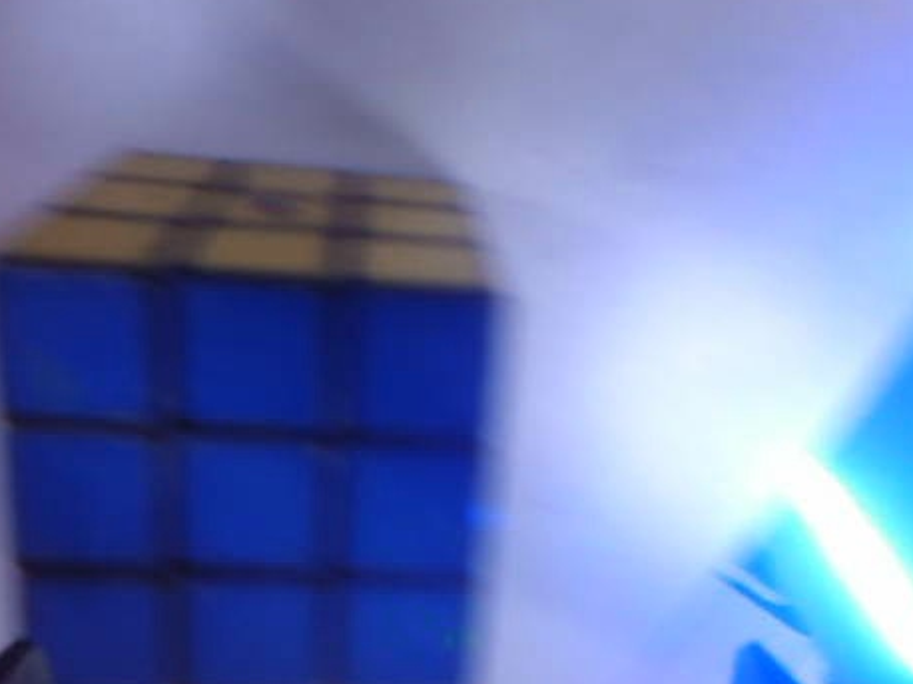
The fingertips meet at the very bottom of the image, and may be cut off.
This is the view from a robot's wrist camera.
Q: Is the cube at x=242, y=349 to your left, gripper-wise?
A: Yes
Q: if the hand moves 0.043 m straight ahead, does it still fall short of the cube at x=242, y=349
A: No
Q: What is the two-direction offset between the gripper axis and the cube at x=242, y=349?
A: Left: 0.017 m; up: 0.023 m
